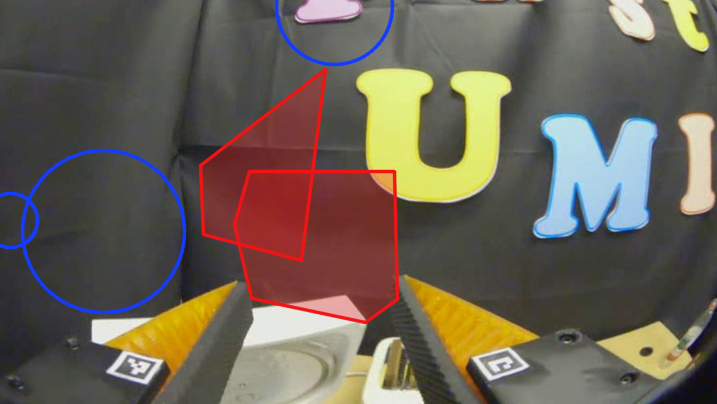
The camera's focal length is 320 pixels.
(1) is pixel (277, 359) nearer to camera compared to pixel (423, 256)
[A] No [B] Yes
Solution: B
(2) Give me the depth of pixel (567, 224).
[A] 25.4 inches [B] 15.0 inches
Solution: A
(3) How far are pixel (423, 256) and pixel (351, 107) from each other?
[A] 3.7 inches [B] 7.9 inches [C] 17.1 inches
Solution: C
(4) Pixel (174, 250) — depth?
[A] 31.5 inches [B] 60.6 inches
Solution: A
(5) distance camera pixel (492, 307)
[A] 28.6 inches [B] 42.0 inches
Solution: A
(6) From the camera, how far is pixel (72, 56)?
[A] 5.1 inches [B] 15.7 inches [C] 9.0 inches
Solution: B
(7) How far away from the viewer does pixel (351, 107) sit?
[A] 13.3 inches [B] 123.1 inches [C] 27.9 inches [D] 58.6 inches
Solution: C
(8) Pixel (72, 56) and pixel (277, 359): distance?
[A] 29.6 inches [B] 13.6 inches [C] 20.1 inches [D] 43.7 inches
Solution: A
